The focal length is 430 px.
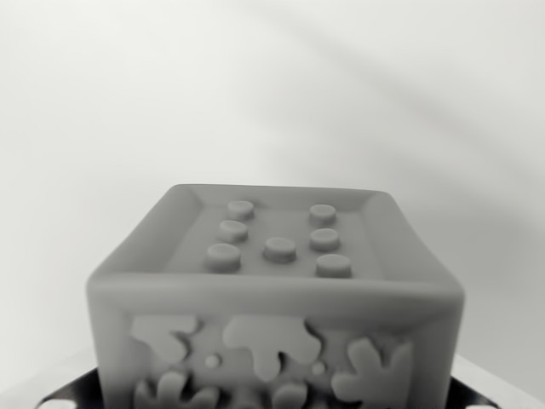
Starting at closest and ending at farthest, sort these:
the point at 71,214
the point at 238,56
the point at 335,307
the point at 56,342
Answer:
the point at 335,307 → the point at 238,56 → the point at 71,214 → the point at 56,342

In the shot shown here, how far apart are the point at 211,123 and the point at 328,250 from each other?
6.45 inches

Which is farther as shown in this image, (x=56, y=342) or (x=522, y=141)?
(x=56, y=342)

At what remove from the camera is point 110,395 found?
0.252ft

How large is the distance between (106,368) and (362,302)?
0.045 metres

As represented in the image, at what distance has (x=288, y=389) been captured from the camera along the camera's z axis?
0.073m

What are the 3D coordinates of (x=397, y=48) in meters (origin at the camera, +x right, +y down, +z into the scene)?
(0.060, -0.080, 0.221)

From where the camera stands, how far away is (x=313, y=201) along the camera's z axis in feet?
0.342

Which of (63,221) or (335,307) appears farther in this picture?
(63,221)

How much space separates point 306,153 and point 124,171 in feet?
0.330

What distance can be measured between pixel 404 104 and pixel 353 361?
0.604 ft

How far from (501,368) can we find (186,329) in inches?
10.42

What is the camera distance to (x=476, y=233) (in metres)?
0.248

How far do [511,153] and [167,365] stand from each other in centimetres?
22.4

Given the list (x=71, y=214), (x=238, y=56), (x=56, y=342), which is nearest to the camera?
(x=238, y=56)

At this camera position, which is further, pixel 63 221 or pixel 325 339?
pixel 63 221

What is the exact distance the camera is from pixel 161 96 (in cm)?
22.7

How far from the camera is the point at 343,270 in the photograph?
0.239 feet

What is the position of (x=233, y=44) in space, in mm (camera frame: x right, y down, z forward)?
(-23, -82, 220)

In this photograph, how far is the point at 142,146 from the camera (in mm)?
235

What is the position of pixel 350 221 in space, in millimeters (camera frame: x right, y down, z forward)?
(16, 3, 97)

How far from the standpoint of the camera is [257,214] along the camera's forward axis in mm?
99

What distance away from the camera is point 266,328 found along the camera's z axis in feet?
0.229
